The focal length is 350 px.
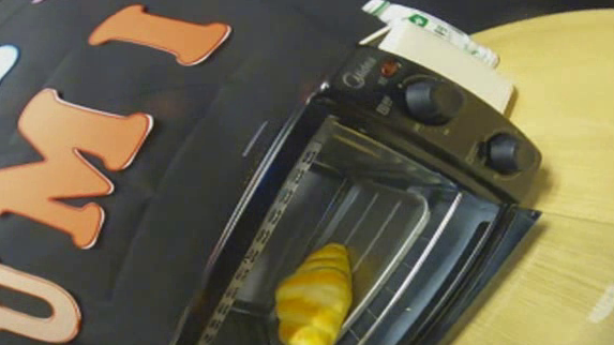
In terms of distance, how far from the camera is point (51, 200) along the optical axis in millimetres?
606

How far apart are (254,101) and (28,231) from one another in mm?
601

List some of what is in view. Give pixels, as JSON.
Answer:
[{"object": "golden croissant", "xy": [314, 305]}, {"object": "door", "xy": [469, 301]}, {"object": "black toaster oven", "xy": [352, 236]}]

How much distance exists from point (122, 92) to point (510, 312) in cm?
75.8

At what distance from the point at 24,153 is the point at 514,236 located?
84.2cm

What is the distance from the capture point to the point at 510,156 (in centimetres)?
18.8

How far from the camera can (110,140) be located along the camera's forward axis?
0.64 meters

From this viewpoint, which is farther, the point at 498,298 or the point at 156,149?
the point at 156,149

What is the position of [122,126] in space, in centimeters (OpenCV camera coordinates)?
(-36.9, -12.9, 65.1)

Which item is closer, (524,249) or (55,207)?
(524,249)

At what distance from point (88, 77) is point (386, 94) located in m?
0.69

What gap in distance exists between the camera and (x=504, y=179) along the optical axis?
0.666 ft

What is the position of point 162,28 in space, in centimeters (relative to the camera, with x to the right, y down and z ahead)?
(-30.0, -38.7, 66.8)

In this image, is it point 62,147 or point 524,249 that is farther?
point 62,147

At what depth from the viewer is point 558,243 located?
0.613ft

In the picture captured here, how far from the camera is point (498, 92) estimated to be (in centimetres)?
30.5

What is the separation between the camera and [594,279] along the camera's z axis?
14.6 cm

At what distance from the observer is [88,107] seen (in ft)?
2.05
